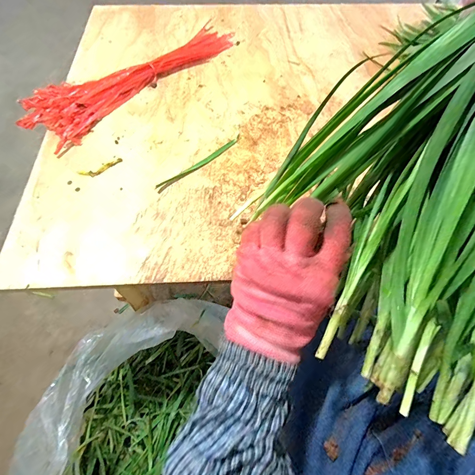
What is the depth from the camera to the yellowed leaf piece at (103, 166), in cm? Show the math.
Opposite edges: (80, 175), (122, 160)
True size parallel to the image plane ≈ 5.9 cm
Size in pixels = √((122 − 80)² + (175 − 160)²) = 45 px
Focal length ≈ 290 px
Depth = focal length × true size / size in pixels = 290 × 5.9 / 45 = 38.0 cm
